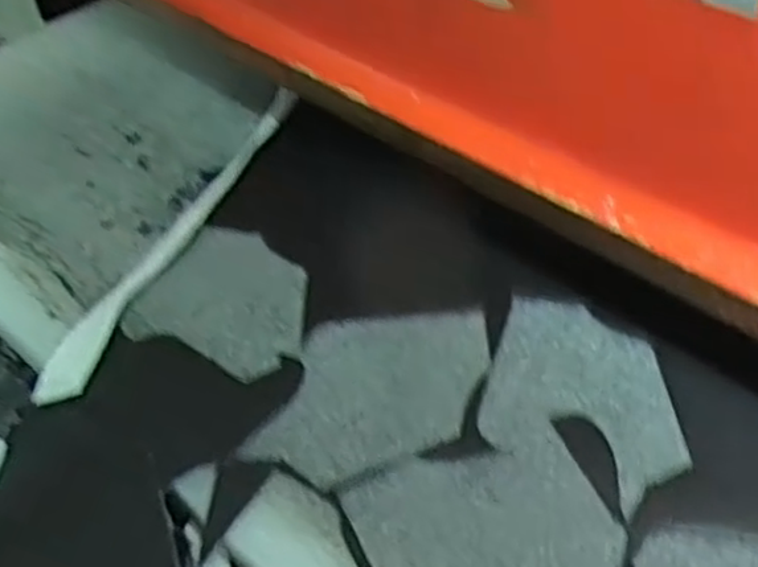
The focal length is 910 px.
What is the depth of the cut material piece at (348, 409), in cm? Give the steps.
Opposite edges: (238, 449), (461, 429)
Physical span ≈ 12.1 cm
Span in the image = √((461 - 238)² + (449 - 429)²) = 224 px
Depth = focal length · physical span / span in the image = 910 · 12.1 / 224 = 49.2 cm
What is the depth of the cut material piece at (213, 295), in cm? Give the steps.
Opposite edges: (140, 294), (300, 355)
Physical span ≈ 10.2 cm
Span in the image = √((300 - 140)² + (355 - 294)²) = 171 px
Depth = focal length · physical span / span in the image = 910 · 10.2 / 171 = 54.3 cm
